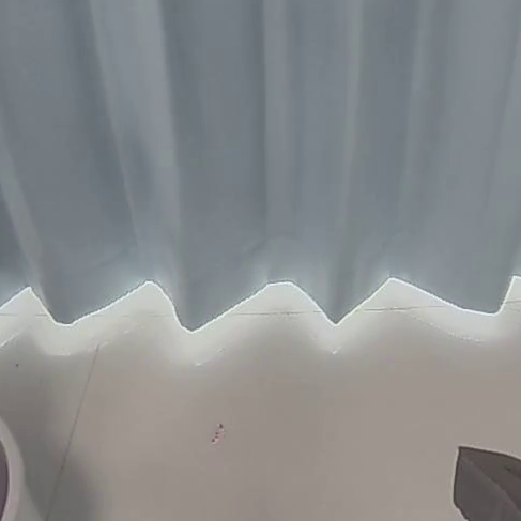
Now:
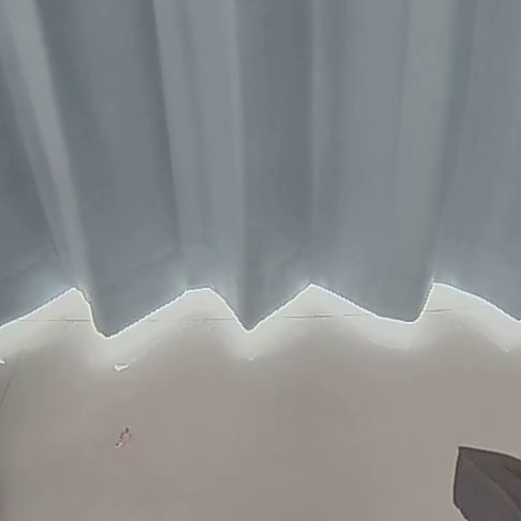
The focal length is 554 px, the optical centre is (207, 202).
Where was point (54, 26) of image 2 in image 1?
[166, 11]
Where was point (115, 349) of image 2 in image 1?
[196, 343]
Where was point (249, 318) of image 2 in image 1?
[337, 311]
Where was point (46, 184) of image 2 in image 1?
[139, 174]
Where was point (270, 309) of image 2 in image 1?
[356, 302]
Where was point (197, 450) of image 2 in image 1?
[296, 443]
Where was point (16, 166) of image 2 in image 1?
[103, 155]
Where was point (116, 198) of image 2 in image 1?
[207, 189]
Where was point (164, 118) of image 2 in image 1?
[265, 108]
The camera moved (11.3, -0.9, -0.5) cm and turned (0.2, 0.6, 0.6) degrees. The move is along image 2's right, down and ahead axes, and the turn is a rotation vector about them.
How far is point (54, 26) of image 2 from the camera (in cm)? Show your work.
Match in image 1: (166, 11)
Lens distortion: too large to triangulate
Estimated depth: about 56.8 cm
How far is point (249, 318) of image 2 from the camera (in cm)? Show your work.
Match in image 1: (337, 311)
Lens distortion: small
Without the rotation = (337, 311) rotated by (-0.2, -0.6, -0.6) degrees = (332, 311)
Shift in x = 332 - 249 = 83 px
Pixels from centre = 332 - 207 = 125 px
Depth = (focal length * move right - pixels from centre * move ahead) / shift = (554 * 11.3 - 125 * (-0.5)) / 83 = (6260.2 - (-62.5)) / 83 = 6322.7 / 83 = 76.2 cm
